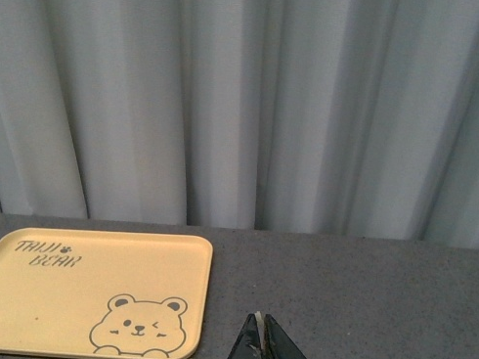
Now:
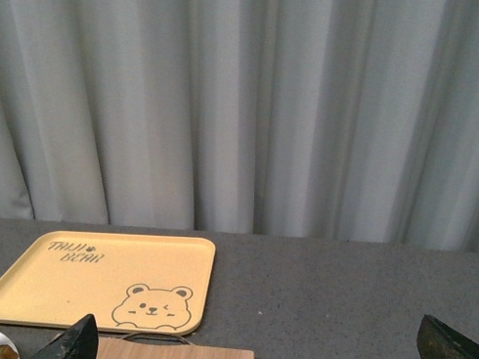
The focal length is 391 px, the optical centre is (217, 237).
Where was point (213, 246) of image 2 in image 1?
[210, 245]
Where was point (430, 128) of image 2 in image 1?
[464, 108]
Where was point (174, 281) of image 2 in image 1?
[165, 290]
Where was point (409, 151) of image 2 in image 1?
[440, 134]
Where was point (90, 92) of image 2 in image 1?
[60, 62]
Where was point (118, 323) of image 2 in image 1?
[97, 347]
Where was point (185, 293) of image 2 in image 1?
[178, 307]
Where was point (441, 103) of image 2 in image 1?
out of view
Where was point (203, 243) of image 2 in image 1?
[199, 242]
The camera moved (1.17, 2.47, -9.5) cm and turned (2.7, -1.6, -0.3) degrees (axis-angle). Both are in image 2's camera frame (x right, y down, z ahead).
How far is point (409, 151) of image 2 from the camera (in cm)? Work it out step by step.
Same point in image 1: (440, 134)
Lens distortion: small
With the camera's turn undone = (440, 134) rotated by (-2.7, 1.6, 0.3) degrees = (453, 153)
Disparity in x = 453 - 409 = 44 px
Pixels from centre = 453 - 217 = 236 px
Depth = (focal length × move right - pixels from centre × move ahead) / disparity = (391 × 1.17 - 236 × (-9.5)) / 44 = (457.47 - (-2242)) / 44 = 2699.47 / 44 = 61.4 cm
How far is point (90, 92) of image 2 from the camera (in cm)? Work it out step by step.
Same point in image 1: (60, 62)
Lens distortion: small
With the camera's turn undone = (60, 62) rotated by (-2.7, 1.6, 0.3) degrees = (76, 85)
Disparity in x = 76 - 90 = -14 px
Pixels from centre = 76 - 217 = -141 px
Depth = (focal length × move right - pixels from centre × move ahead) / disparity = (391 × 1.17 - (-141) × (-9.5)) / (-14) = (457.47 - 1339.5) / (-14) = -882.03 / (-14) = 63.0 cm
